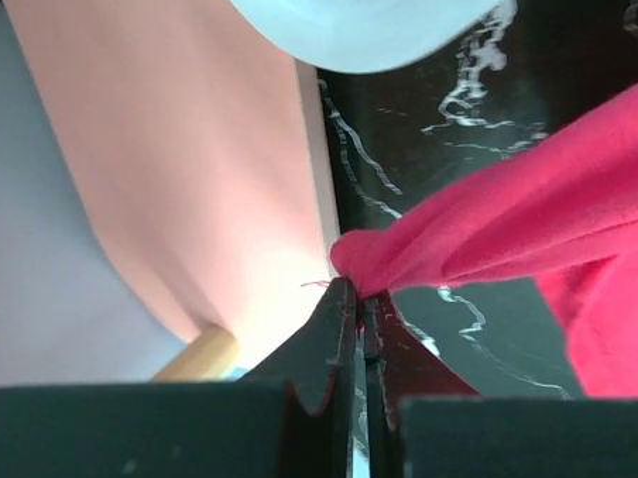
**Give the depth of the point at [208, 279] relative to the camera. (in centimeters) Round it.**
33

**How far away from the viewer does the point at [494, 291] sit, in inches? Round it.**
10

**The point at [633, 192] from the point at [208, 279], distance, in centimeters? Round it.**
25

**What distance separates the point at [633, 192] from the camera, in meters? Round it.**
0.13

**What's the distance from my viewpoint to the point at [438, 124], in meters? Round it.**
0.23

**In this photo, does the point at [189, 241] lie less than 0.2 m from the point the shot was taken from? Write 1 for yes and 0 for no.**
0

